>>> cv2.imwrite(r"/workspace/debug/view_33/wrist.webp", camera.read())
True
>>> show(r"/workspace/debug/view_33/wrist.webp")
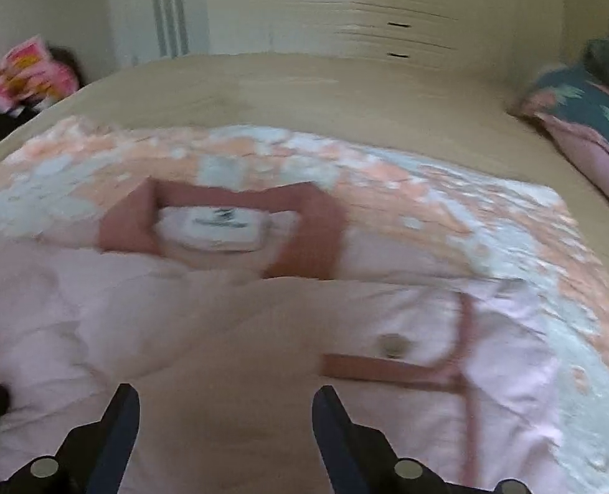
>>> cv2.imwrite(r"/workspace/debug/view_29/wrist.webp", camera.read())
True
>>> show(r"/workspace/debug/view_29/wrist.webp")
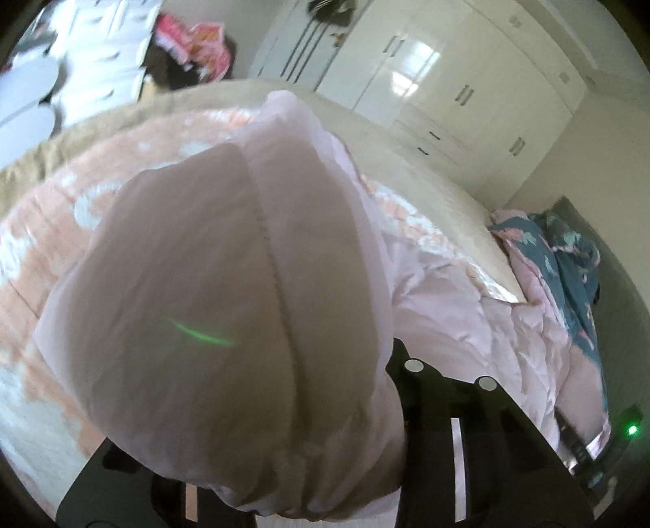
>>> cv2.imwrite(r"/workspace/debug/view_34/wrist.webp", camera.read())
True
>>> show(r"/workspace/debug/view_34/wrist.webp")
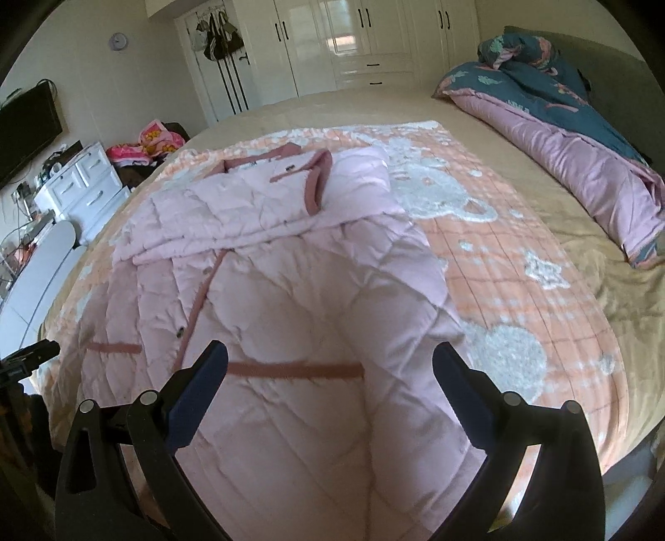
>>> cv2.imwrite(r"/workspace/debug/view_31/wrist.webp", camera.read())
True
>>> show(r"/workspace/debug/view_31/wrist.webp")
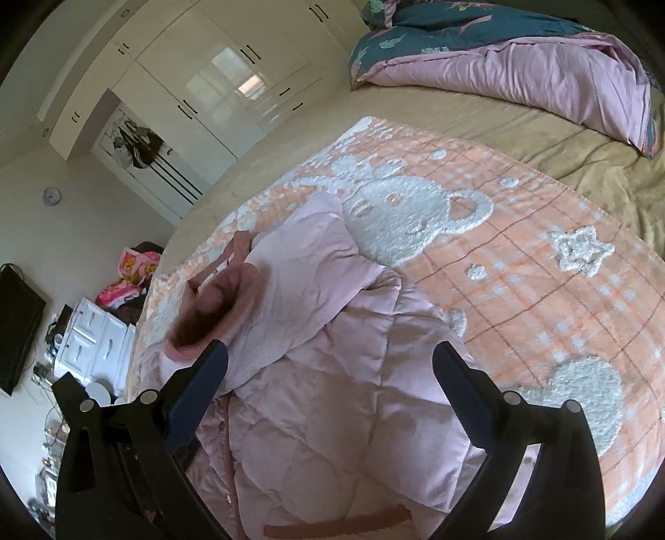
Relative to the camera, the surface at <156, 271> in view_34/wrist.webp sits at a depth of 32.7 centimetres.
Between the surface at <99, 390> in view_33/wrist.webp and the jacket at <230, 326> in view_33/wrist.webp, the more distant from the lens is the jacket at <230, 326> in view_33/wrist.webp.
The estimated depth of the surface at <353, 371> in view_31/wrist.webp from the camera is 19.9 centimetres.
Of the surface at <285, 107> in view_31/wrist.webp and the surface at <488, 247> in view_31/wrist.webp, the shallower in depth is the surface at <488, 247> in view_31/wrist.webp.
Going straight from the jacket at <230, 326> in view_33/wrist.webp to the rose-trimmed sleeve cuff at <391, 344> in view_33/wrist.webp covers 8.5 centimetres.
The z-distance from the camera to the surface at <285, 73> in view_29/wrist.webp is 231.1 centimetres.
